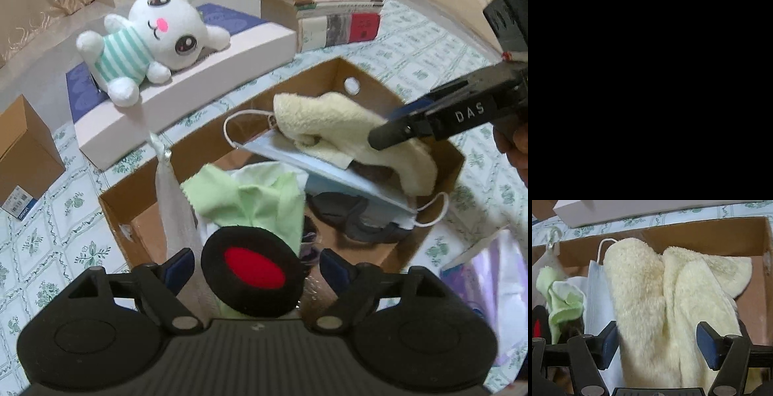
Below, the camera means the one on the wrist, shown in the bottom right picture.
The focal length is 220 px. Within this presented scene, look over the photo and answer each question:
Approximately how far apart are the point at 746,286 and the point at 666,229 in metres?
0.106

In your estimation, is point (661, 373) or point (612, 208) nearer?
point (661, 373)

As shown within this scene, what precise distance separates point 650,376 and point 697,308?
61 mm

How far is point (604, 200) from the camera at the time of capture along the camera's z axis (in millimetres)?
324

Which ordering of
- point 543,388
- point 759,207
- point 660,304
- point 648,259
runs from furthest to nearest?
point 759,207
point 648,259
point 660,304
point 543,388

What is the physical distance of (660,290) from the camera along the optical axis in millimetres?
193

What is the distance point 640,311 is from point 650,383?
55 mm

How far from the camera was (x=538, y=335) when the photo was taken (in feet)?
0.800

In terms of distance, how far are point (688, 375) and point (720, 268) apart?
12.5 cm

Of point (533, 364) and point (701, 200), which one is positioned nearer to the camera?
point (533, 364)

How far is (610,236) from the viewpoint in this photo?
0.255 m

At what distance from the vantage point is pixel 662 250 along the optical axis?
0.851 ft

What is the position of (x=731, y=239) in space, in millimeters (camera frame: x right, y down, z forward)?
(83, -60, 223)

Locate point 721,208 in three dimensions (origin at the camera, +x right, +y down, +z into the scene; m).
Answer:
(0.097, -0.123, 0.287)

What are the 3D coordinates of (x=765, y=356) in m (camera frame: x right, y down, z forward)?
(0.045, 0.025, 0.081)

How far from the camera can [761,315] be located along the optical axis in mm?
209

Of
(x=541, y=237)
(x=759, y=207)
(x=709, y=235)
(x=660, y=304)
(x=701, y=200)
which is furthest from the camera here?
(x=541, y=237)

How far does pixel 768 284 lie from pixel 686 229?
10.0 centimetres

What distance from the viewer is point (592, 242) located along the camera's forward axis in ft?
0.887

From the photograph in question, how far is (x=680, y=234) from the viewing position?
23.2cm

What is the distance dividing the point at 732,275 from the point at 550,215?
425mm

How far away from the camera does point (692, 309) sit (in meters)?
0.166

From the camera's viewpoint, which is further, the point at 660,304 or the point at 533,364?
the point at 660,304
